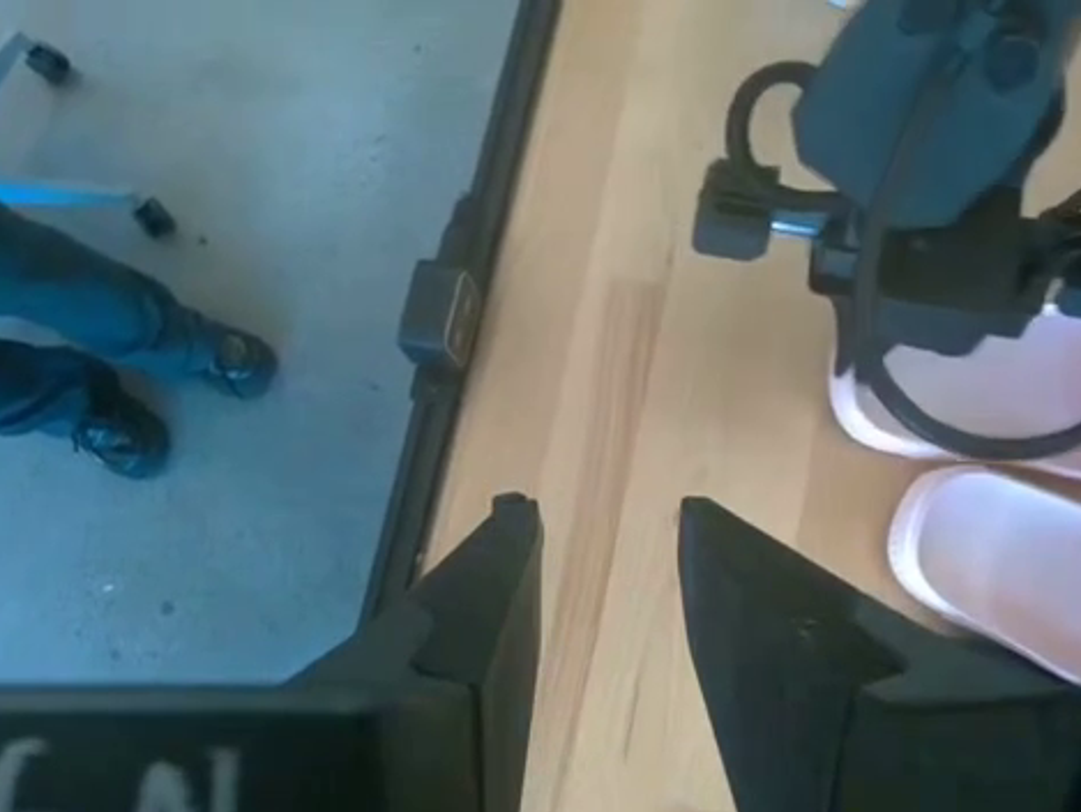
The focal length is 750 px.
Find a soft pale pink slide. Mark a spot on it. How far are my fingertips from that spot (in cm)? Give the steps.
Where the fingertips would meet: at (615, 542), depth ≈ 10.9 cm
Soft pale pink slide: at (1036, 568), depth ≈ 37.4 cm
Ahead = object depth - fingertip depth = 37.4 - 10.9 = 26.5 cm
Right of the fingertips ≈ 23.9 cm
Down from the fingertips ≈ 5.9 cm
Total distance = sqrt(ahead^2 + right^2 + down^2) = sqrt(26.5^2 + 23.9^2 + 5.9^2) = 36.2 cm
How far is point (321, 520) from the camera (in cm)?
117.9
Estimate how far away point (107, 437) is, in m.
1.127
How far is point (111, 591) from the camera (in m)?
1.164
